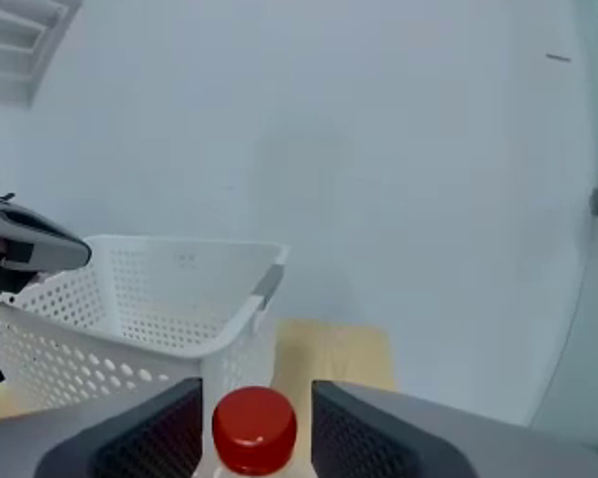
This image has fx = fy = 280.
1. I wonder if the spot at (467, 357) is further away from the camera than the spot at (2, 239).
Yes.
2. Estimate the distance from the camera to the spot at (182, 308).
About 17.3 inches.
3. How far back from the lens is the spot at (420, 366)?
About 34.9 inches.
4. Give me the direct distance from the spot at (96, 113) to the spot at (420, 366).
About 63.5 inches.
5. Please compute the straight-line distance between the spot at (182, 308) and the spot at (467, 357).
About 35.1 inches.
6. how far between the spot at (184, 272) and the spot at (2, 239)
About 11.2 inches.
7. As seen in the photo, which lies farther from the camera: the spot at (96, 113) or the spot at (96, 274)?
The spot at (96, 113).
